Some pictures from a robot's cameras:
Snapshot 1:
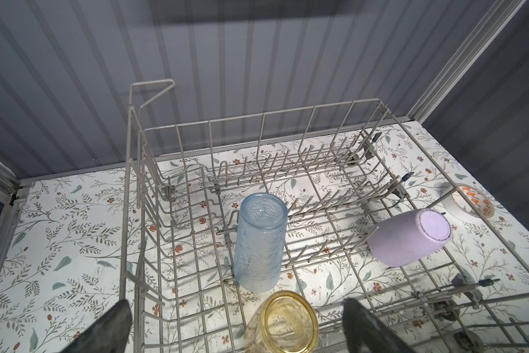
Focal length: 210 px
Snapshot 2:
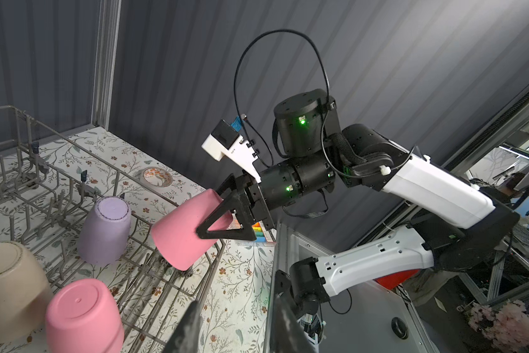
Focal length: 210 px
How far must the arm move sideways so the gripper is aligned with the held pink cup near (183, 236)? 0.070 m left.
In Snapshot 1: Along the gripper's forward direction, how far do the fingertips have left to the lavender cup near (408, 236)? 0.199 m.
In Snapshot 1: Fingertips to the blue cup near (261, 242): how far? 0.192 m.
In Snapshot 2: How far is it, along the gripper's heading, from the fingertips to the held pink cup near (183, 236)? 0.173 m.
